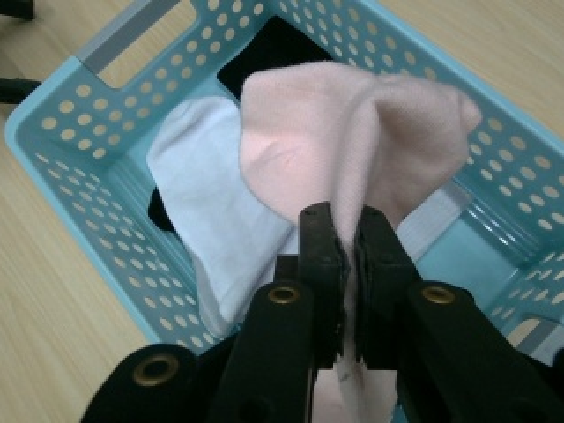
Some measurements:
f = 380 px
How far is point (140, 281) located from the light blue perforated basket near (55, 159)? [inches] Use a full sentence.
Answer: Taking depth into account, point (140, 281) and the light blue perforated basket near (55, 159) are 4.3 in apart.
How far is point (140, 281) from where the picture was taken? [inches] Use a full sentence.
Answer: Relative to the camera, point (140, 281) sits at a depth of 8.7 in.
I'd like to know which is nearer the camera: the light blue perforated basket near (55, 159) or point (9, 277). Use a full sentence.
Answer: For the light blue perforated basket near (55, 159) versus point (9, 277), closer to the camera is the light blue perforated basket near (55, 159).
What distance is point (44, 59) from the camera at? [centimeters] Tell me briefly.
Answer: The range from the camera to point (44, 59) is 35.9 cm.
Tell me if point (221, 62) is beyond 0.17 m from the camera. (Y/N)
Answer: Y
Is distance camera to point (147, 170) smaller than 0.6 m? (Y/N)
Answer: Y
